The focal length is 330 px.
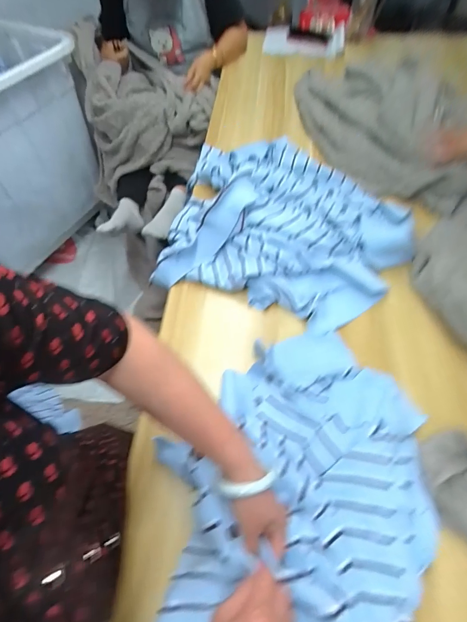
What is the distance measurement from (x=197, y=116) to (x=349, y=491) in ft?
3.70

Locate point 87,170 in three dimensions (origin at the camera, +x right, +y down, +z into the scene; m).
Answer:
(-0.678, -0.651, 1.549)

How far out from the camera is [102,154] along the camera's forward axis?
4.086ft

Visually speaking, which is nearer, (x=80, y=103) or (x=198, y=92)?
(x=198, y=92)

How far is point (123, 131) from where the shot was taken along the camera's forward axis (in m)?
1.14

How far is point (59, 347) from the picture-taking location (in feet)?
0.78

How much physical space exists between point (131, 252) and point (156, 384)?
1.39 m

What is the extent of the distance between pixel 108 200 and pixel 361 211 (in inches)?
41.79

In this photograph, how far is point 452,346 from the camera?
614 millimetres

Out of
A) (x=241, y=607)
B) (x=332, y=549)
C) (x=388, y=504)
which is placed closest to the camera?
(x=241, y=607)

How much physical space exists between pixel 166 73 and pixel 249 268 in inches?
39.03

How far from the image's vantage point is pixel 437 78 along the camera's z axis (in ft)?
2.60

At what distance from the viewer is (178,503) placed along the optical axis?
1.718 ft

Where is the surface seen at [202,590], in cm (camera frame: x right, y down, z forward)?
(-3.5, 32.1, 38.3)

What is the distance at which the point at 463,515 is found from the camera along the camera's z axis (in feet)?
1.52

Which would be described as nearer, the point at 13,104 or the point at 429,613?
the point at 429,613

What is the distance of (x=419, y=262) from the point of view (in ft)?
2.22

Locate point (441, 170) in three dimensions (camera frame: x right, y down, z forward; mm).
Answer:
(467, -315, 749)

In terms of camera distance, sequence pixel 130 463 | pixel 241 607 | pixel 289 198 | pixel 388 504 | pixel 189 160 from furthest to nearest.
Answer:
pixel 189 160
pixel 289 198
pixel 130 463
pixel 388 504
pixel 241 607

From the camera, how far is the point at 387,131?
0.81 meters

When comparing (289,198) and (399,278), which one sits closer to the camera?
(399,278)

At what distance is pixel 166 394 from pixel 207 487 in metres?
0.15

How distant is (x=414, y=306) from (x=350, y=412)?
26.8 cm
